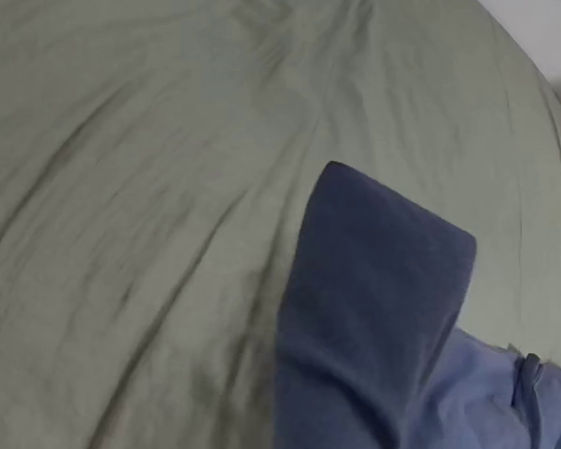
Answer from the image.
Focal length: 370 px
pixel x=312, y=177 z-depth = 8.4in
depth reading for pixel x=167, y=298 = 5.8in
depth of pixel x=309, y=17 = 11.5in
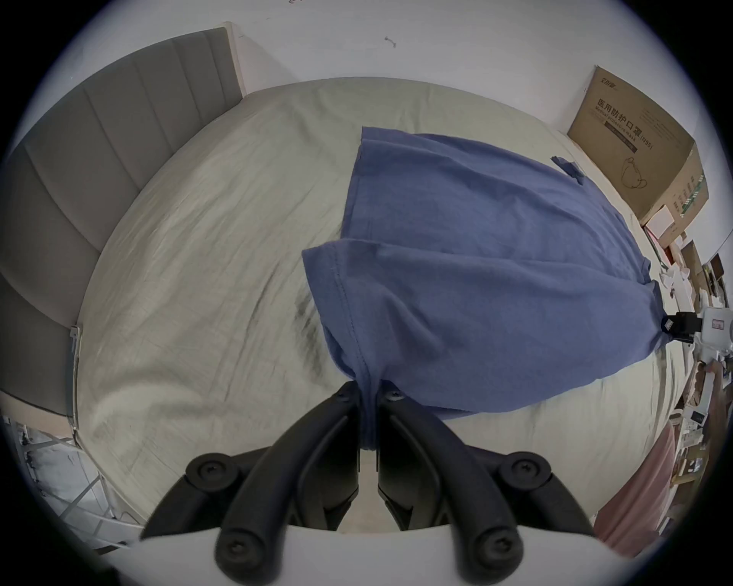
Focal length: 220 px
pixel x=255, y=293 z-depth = 6.2in
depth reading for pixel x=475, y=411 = 4.9in
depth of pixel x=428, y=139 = 9.8in
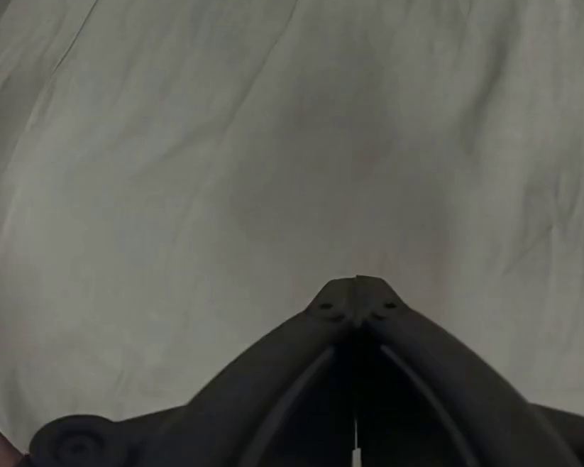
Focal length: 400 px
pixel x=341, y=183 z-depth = 7.4in
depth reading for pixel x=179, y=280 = 8.4in
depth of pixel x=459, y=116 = 6.7in
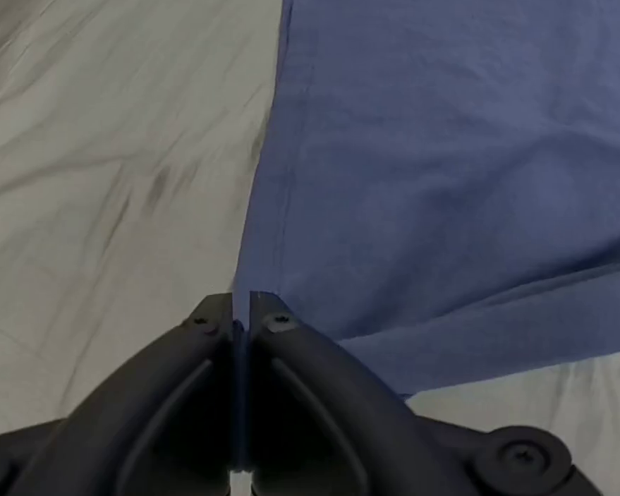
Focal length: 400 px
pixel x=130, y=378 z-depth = 2.9in
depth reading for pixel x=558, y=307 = 6.6in
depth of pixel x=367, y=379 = 3.1in
